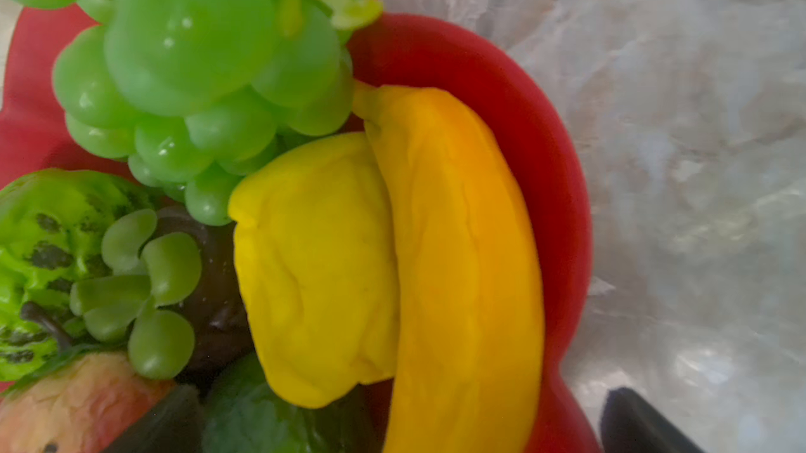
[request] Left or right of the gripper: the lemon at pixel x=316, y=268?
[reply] left
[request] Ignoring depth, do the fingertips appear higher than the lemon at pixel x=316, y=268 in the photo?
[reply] no
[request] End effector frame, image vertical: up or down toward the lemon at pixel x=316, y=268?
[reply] up
